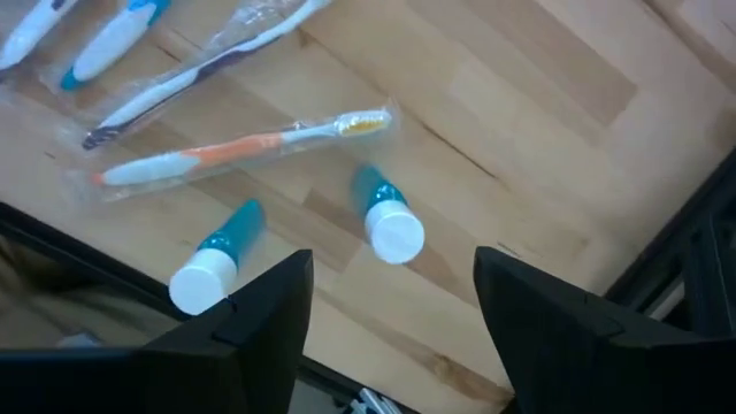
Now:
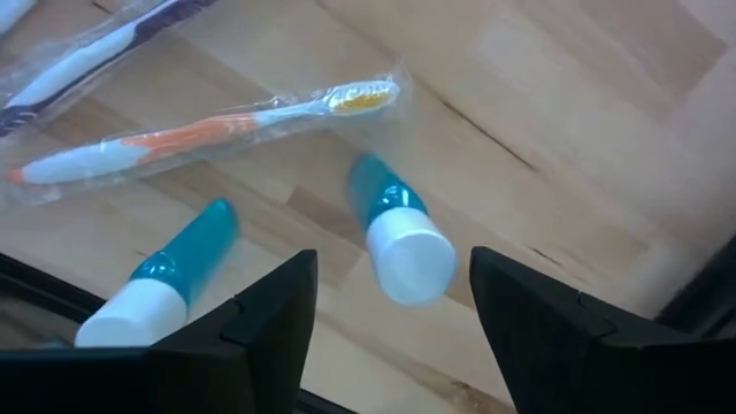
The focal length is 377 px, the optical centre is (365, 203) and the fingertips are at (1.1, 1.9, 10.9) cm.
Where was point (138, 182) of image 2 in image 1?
[188, 185]
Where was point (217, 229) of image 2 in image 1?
[250, 222]
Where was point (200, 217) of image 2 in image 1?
[238, 213]
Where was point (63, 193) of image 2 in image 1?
[132, 193]
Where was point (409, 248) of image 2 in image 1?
[392, 226]
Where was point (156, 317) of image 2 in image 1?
[224, 275]
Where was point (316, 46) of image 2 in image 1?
[329, 85]
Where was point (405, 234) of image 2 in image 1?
[389, 215]
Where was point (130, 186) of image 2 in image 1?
[182, 189]
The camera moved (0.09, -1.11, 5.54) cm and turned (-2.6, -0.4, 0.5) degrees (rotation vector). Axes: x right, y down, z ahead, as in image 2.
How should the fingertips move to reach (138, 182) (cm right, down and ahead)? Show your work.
In image 1: (188, 185)
Lens distortion: small
With the camera's turn undone = (188, 185) rotated by (2.6, 0.4, -0.5) degrees = (190, 169)
Disparity in x = 190 - 138 = 52 px
Pixels from centre = 190 - 365 = -175 px
Depth = (focal length * move right - pixels from centre * move ahead) / disparity = (377 * 0.09 - (-175) * 5.54) / 52 = (33.93 - (-969.5)) / 52 = 1003.43 / 52 = 19.3 cm
Right of the camera = (x - centre x) * depth / focal length = (138 - 365) * 19.3 / 377 = -11.6 cm
Down from the camera = (y - centre y) * depth / focal length = (182 - 203) * 19.3 / 377 = -1.1 cm
Offset = (right, down, depth) - fingertips = (-11.6, -1.1, 19.3) - (1.1, 1.9, 10.9) = (-12.7, -3.0, 8.4) cm
Between the fingers? no
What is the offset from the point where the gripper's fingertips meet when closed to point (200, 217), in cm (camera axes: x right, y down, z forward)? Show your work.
In image 1: (238, 213)
Lens distortion: small
With the camera's turn undone = (238, 213) rotated by (2.6, 0.4, -0.5) degrees = (241, 197)
Disparity in x = 241 - 200 = 41 px
Pixels from centre = 241 - 365 = -124 px
Depth = (focal length * move right - pixels from centre * move ahead) / disparity = (377 * 0.09 - (-124) * 5.54) / 41 = (33.93 - (-686.96)) / 41 = 720.89 / 41 = 17.6 cm
Right of the camera = (x - centre x) * depth / focal length = (200 - 365) * 17.6 / 377 = -7.7 cm
Down from the camera = (y - centre y) * depth / focal length = (217 - 203) * 17.6 / 377 = 0.7 cm
Offset = (right, down, depth) - fingertips = (-7.7, 0.7, 17.6) - (1.1, 1.9, 10.9) = (-8.8, -1.2, 6.7) cm
Between the fingers? no
